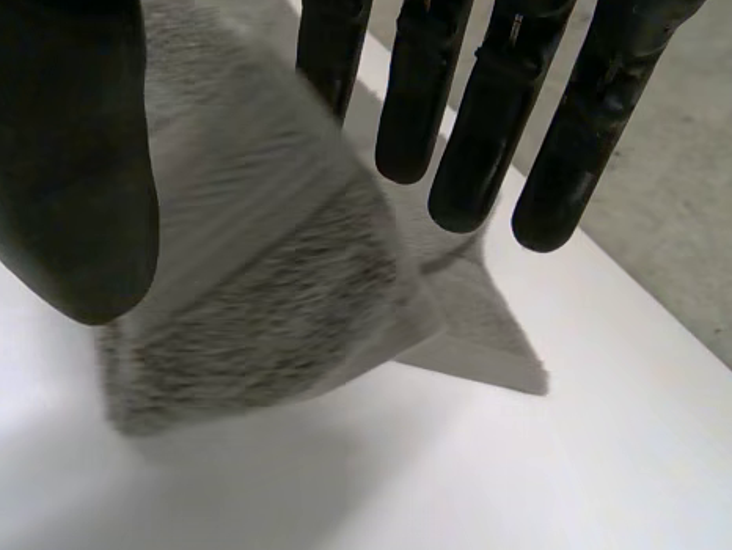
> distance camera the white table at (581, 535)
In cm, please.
28.0 cm
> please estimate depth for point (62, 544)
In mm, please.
155 mm
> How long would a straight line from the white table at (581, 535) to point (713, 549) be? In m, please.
0.113 m
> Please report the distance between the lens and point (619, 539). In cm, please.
29.3 cm
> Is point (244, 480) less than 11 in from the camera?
Yes
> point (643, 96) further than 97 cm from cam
No
